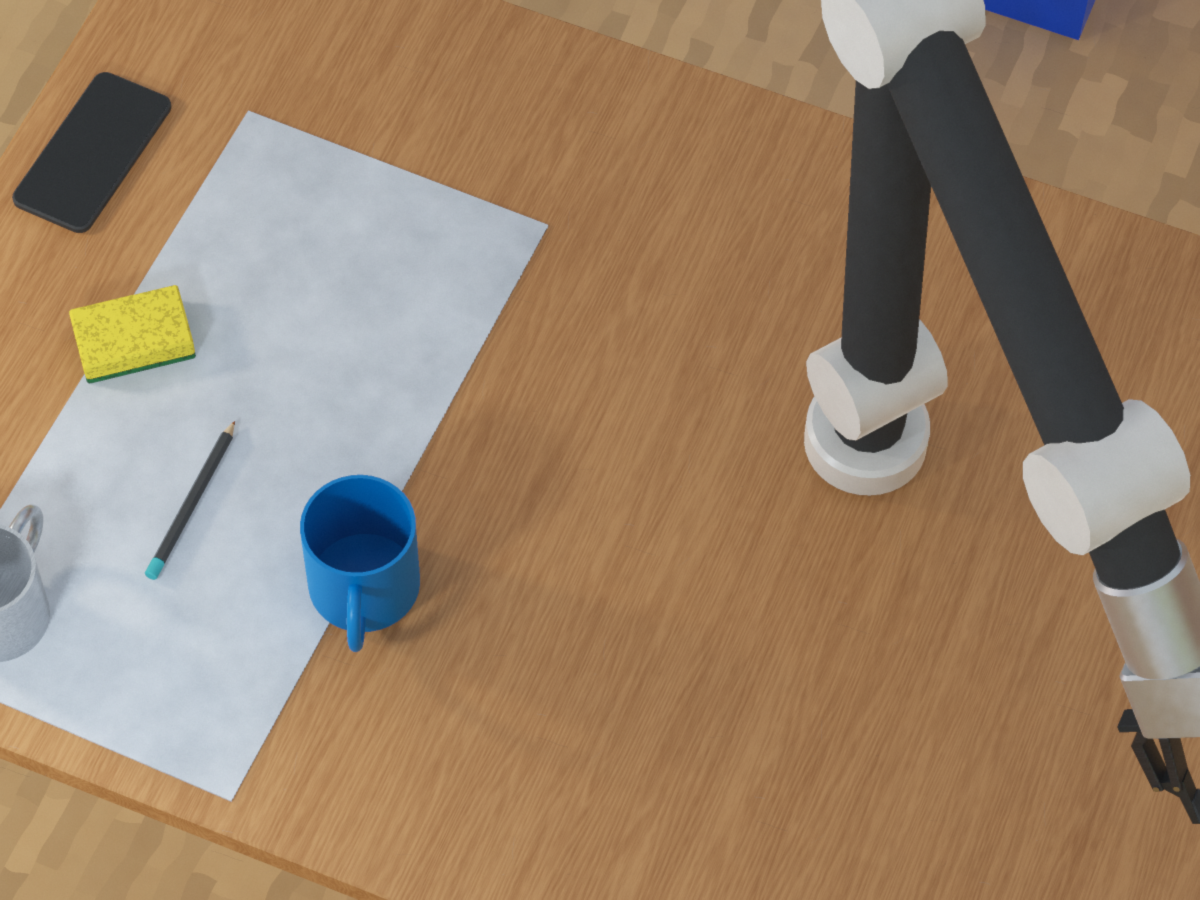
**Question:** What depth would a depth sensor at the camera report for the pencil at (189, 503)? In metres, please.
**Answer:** 2.45

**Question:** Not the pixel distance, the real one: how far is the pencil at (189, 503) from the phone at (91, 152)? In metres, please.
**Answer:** 0.34

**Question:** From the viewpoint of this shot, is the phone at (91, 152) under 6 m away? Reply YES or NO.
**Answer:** YES

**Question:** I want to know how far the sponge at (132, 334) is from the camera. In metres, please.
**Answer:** 2.51

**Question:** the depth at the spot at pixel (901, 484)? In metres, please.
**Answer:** 2.47

